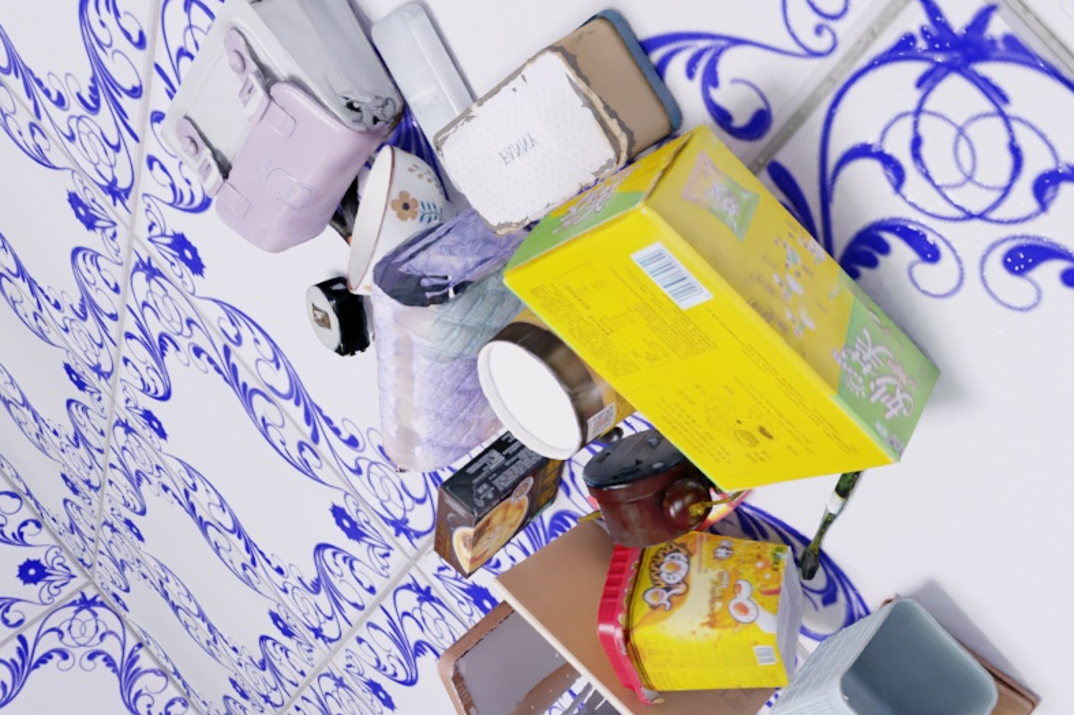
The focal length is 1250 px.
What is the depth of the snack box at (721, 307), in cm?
72.6
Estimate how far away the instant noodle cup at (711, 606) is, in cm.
89.3
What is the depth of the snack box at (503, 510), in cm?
104.3
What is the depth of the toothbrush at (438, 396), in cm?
112.3
